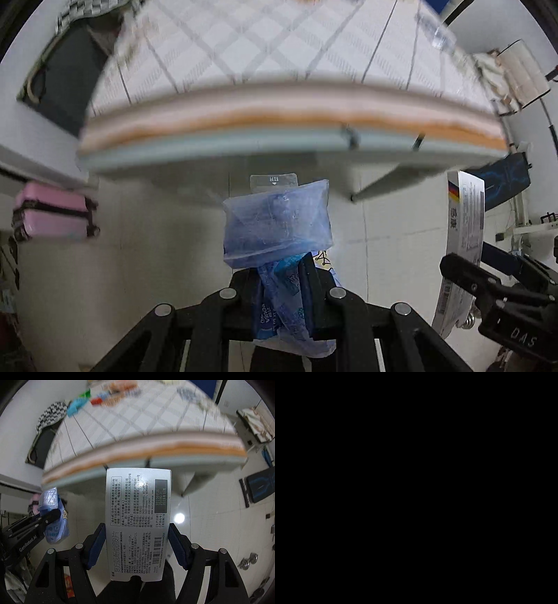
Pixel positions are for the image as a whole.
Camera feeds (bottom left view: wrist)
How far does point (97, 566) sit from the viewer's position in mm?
900

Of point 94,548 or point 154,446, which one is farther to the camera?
point 154,446

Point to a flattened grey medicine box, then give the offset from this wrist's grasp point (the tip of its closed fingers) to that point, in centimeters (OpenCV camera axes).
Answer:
[137, 517], offset (0.0, -1.7, -3.0)

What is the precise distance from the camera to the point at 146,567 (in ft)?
0.327

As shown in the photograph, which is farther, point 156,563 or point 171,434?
point 171,434

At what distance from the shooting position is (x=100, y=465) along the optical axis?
0.697 feet

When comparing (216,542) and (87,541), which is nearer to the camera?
(87,541)

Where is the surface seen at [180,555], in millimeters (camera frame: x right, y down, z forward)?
(35, 47, 71)

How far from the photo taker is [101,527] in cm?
9.6

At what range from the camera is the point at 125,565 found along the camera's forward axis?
100mm

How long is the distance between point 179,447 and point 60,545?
1630 millimetres

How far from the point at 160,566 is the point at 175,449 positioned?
192 mm

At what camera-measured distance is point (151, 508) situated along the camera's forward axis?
10.0 centimetres

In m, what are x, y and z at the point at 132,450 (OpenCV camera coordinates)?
(-0.009, -0.093, 0.198)

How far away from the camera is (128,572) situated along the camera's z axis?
3.92 inches

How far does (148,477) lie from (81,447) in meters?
0.253

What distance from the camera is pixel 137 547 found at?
10.0 cm

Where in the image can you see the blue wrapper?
[50,500]

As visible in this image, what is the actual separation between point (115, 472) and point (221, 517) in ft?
3.259
